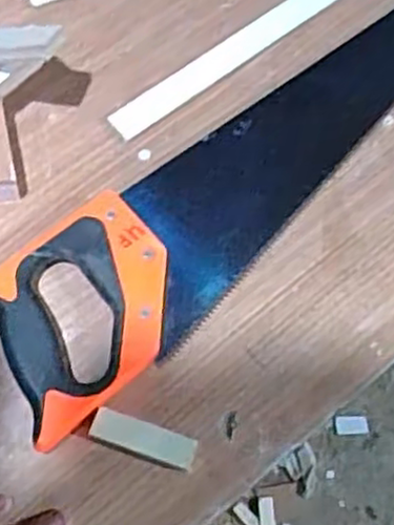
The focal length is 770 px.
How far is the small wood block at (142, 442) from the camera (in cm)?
48.0
